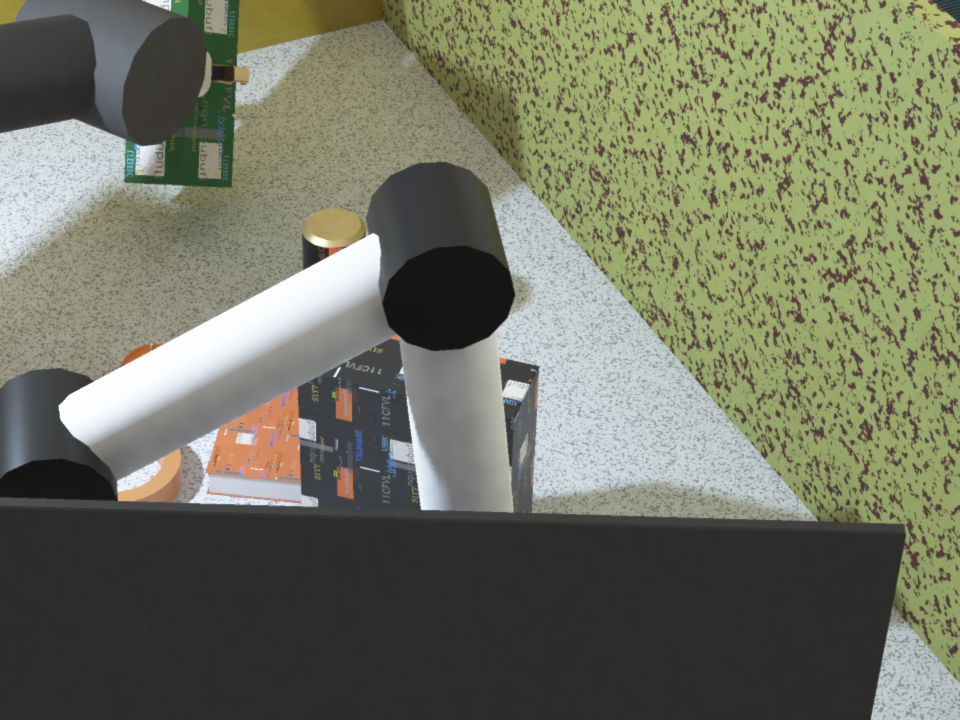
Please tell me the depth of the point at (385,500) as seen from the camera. 1.73 meters
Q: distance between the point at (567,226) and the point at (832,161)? 0.49 meters
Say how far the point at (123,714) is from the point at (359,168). 1.04 meters
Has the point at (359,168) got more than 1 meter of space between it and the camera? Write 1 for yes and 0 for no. 1
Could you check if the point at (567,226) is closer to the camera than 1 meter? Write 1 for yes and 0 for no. 0
